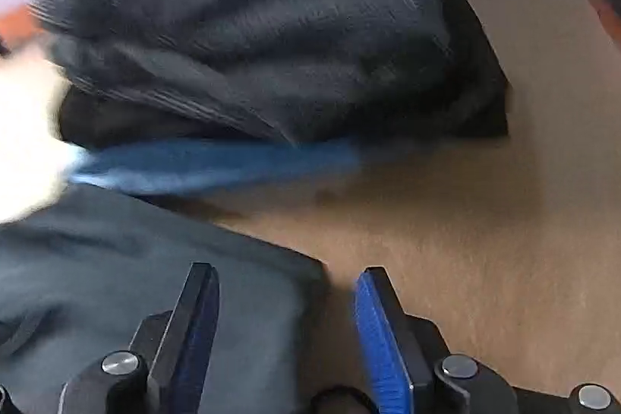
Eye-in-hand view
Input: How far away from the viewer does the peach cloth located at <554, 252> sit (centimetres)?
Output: 17
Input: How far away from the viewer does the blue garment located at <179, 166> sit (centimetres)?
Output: 21
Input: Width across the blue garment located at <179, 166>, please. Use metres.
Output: 0.02
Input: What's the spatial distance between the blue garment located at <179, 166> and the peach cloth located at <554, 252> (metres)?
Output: 0.17
